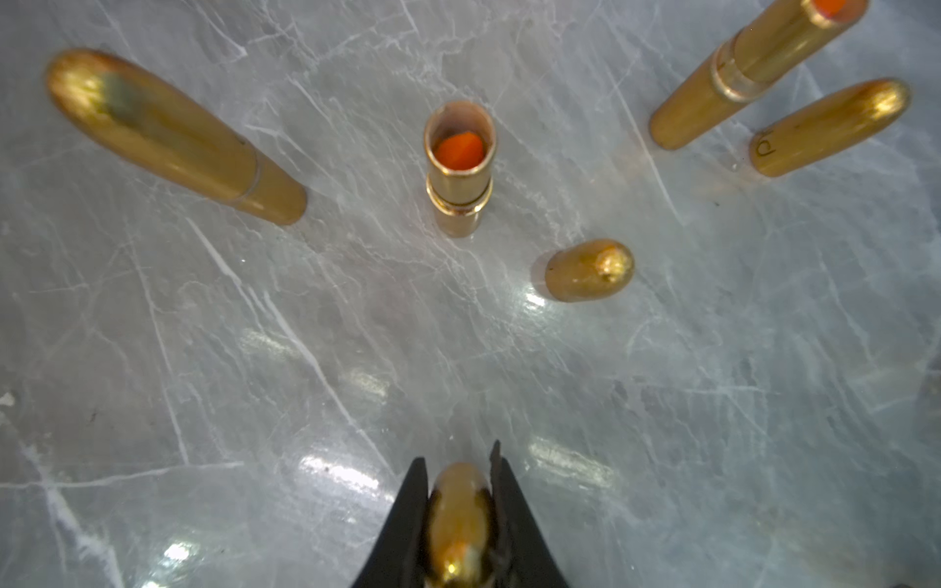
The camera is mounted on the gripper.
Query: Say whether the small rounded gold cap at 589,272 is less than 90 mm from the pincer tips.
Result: Yep.
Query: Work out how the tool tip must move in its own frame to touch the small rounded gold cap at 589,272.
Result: You'd move 38 mm to the right, 48 mm up and 27 mm forward.
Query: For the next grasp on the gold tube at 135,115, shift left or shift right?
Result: Left, judging by the image.
